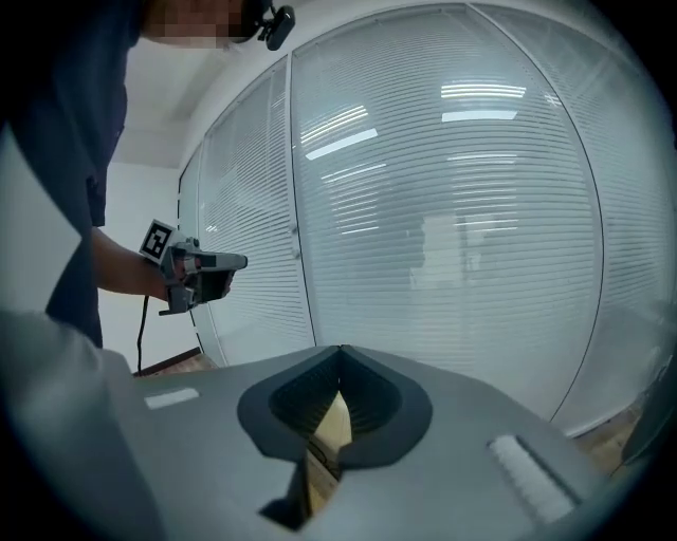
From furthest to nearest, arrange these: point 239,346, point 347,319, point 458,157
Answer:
1. point 239,346
2. point 347,319
3. point 458,157

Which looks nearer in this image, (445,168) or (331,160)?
(445,168)

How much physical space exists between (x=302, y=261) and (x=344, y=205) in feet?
0.85

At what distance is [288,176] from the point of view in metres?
0.58

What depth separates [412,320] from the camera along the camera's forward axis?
1.458ft

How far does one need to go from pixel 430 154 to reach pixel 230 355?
1765 mm

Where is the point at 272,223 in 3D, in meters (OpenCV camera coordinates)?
(-0.294, -0.199, 0.653)

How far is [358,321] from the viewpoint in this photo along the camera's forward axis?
0.53 metres

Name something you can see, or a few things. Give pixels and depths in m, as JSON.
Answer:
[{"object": "white slatted blinds", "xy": [456, 211], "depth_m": 0.353}]

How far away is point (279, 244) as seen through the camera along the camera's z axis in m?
0.64

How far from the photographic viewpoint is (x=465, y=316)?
370 millimetres

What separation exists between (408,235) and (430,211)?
8.6cm

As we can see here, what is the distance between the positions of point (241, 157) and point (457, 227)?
43.36 inches

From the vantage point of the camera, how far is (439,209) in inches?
14.66

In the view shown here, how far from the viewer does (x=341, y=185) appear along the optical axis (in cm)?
49.2

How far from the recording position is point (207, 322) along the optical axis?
124.8cm

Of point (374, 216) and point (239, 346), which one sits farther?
point (239, 346)

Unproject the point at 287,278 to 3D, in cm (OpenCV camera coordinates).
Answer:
(-21.9, 4.0, 64.8)
